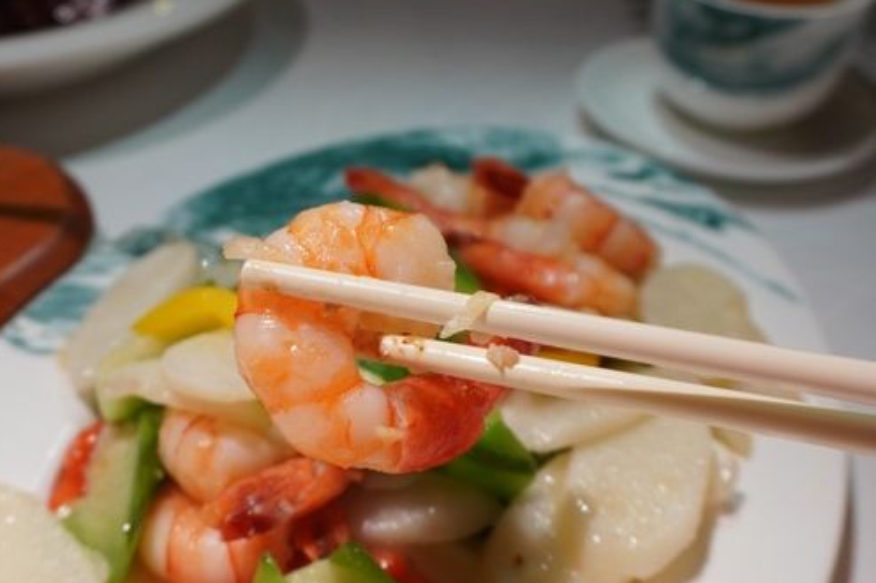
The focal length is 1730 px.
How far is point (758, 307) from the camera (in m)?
0.442
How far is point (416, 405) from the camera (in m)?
0.343
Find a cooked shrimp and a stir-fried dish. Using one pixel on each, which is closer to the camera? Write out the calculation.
Cooked shrimp: pixel (515, 250), depth ≈ 44.8 cm
Stir-fried dish: pixel (342, 525), depth ≈ 40.3 cm
Compare the depths: 40.3 < 44.8
Closer to the camera: stir-fried dish
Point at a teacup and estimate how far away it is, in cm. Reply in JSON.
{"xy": [757, 18], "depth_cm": 52.8}
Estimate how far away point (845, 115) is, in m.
0.567
